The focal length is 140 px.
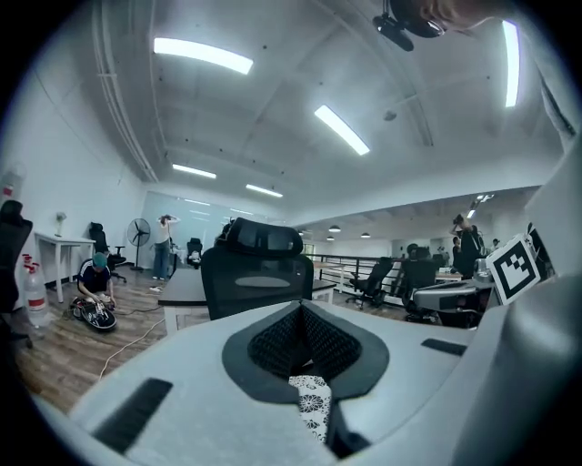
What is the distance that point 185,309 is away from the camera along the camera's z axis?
17.51 inches

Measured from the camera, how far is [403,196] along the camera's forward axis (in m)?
2.28

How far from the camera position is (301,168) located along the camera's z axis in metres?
3.57

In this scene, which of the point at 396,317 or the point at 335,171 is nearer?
the point at 396,317

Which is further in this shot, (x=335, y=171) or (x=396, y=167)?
(x=335, y=171)

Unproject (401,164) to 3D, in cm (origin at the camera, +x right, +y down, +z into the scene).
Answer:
(227.6, -145.3, 228.7)

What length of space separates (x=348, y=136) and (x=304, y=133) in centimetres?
118.1

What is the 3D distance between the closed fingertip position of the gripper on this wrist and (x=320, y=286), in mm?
952

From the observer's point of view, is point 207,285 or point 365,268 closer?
point 207,285

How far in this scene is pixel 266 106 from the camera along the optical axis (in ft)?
6.16

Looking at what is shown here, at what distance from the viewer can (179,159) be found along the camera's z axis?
2.97m

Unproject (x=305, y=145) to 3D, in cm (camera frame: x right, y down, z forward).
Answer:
(25.3, -195.1, 274.4)

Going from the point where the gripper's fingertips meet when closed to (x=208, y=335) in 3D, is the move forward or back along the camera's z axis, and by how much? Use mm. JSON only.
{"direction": "back", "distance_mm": 54}

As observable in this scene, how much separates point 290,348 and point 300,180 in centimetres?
439.6

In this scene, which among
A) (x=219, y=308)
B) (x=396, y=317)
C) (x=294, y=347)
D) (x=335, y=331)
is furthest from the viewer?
(x=396, y=317)

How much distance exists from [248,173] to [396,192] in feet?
12.79

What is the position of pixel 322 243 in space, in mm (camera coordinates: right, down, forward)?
(1160, 425, 5468)

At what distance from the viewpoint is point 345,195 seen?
3408 millimetres

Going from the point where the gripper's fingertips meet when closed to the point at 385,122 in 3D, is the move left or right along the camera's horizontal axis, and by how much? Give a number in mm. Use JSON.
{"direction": "right", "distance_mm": 1604}

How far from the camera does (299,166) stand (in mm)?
3477

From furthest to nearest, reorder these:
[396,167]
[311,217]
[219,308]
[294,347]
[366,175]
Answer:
[311,217] > [366,175] > [396,167] > [219,308] > [294,347]

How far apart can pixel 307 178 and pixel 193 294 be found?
409.0 cm

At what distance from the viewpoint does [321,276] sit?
12.347ft

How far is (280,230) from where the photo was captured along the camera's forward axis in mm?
659

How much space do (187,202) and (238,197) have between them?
160.8 centimetres

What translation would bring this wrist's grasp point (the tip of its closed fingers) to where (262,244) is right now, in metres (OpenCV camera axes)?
(-0.146, -0.003, 0.484)

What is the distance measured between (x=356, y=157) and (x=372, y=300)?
10.143 ft
